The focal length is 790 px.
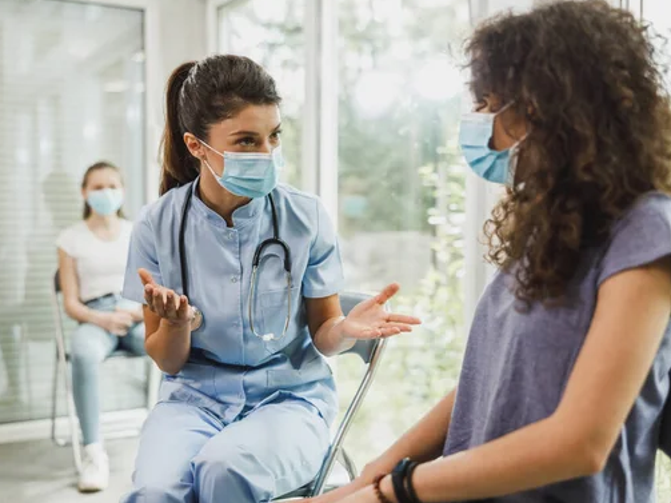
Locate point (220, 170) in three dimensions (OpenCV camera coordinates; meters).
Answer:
(-0.25, -0.18, 1.73)

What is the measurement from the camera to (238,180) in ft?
5.58

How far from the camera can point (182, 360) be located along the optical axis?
1657mm

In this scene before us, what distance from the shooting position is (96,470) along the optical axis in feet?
10.0

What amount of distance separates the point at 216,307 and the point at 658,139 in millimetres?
953

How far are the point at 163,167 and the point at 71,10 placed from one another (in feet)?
7.74

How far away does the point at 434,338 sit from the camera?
2.67 m

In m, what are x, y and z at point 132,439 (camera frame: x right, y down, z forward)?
(-0.96, 0.89, 3.76)

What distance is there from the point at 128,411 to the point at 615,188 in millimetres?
3472

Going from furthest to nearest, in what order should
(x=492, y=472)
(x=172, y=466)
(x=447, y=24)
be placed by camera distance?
(x=447, y=24) > (x=172, y=466) > (x=492, y=472)

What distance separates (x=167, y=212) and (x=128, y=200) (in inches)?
97.6

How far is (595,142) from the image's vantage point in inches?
39.9

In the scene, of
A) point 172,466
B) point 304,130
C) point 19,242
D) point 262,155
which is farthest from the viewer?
point 19,242

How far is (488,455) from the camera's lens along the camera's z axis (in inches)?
38.9

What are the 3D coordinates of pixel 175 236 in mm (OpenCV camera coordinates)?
(-348, -32, 1716)

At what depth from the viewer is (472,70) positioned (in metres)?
1.13

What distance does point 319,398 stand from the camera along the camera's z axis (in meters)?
1.69

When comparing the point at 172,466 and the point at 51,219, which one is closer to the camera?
the point at 172,466

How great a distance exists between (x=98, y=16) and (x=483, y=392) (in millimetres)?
3439

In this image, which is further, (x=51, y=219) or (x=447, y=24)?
(x=51, y=219)

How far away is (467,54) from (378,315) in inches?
23.0

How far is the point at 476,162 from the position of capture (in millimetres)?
1206

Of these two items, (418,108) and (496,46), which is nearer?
(496,46)
